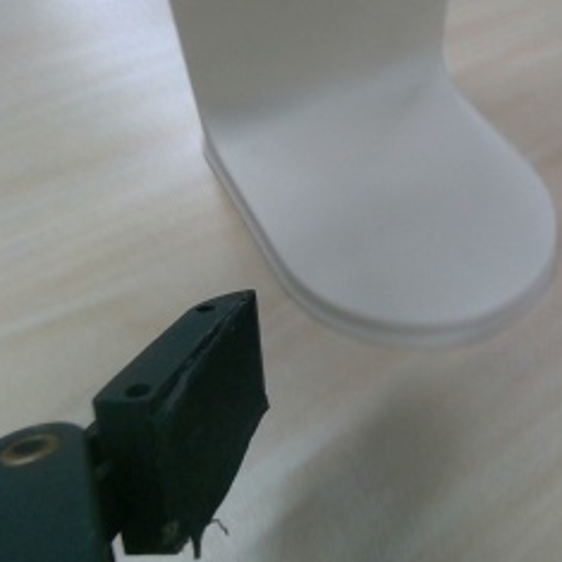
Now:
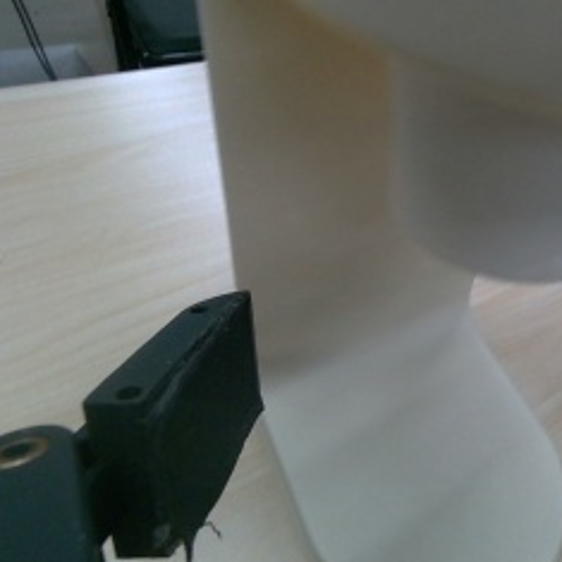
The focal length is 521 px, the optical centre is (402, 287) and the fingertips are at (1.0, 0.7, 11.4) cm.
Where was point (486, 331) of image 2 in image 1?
[465, 88]
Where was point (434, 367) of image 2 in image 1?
[410, 120]
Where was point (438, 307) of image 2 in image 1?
[414, 49]
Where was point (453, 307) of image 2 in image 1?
[430, 50]
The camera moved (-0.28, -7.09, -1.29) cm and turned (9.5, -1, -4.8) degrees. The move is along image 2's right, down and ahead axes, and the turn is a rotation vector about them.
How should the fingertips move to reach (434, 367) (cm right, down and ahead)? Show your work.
In image 1: (410, 120)
Lens distortion: small
With the camera's turn undone = (410, 120) rotated by (-9.5, 1, 4.8) degrees = (429, 213)
Disparity in y = 213 - 367 = -154 px
Pixels from centre = 213 - 287 = -74 px
Depth = (focal length * move down - pixels from centre * move ahead) / disparity = (521 * (-7.09) - (-74) * (-1.29)) / (-154) = (-3693.89 - 95.46) / (-154) = -3789.35 / (-154) = 24.6 cm
Right of the camera = (x - centre x) * depth / focal length = (434 - 402) * 24.6 / 521 = 1.5 cm
Down from the camera = (y - centre y) * depth / focal length = (367 - 287) * 24.6 / 521 = 3.8 cm
Offset = (right, down, depth) - fingertips = (1.5, 3.8, 24.6) - (1.0, 0.7, 11.4) = (0.5, 3.1, 13.2) cm
Is that point where the fingertips would close? no
